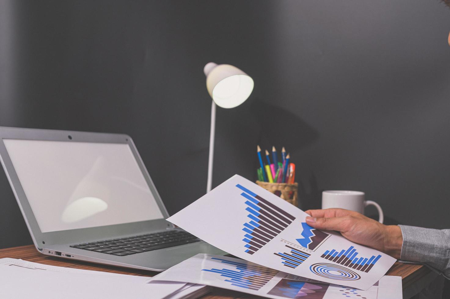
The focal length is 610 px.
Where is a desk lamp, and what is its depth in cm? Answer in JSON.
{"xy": [224, 96], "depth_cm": 115.2}
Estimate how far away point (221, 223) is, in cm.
81.6
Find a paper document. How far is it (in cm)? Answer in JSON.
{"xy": [269, 280], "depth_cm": 74.4}
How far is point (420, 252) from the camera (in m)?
0.87
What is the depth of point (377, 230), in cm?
87.8
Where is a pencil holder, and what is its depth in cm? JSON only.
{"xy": [282, 190], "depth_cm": 108.7}
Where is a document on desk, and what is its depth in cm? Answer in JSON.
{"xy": [279, 236], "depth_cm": 84.4}
